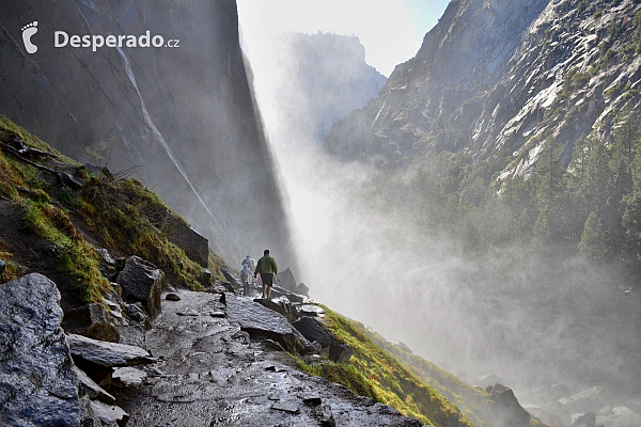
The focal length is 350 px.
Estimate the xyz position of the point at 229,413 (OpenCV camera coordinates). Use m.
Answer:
(-1.00, 2.19, 3.81)

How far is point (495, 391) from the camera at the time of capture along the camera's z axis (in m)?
28.6

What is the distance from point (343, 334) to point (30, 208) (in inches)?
375

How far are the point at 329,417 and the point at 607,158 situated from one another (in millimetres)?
72392

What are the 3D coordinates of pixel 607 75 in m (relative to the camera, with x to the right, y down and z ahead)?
(65.62, -31.65, 79.56)

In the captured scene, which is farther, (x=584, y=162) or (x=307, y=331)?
(x=584, y=162)

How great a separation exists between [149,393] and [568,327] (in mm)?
70347

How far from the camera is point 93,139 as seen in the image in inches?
997

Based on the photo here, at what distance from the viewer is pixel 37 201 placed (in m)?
6.71

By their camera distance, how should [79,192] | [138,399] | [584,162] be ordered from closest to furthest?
[138,399], [79,192], [584,162]

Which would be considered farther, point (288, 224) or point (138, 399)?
point (288, 224)

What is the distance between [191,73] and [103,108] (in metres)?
17.9

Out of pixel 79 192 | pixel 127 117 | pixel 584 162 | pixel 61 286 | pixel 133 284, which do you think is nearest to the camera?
pixel 61 286

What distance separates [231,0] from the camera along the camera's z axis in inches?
1986

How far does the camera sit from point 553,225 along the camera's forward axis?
204 ft

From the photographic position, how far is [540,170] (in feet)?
240

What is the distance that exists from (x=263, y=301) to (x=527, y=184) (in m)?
82.7

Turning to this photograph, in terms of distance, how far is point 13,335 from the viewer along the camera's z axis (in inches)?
97.7

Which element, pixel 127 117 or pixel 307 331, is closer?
pixel 307 331

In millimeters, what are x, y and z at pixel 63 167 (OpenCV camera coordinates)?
(-6932, -1254, 9383)

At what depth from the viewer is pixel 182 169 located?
36875 millimetres

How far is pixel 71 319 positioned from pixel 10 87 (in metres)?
21.5

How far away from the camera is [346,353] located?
981cm
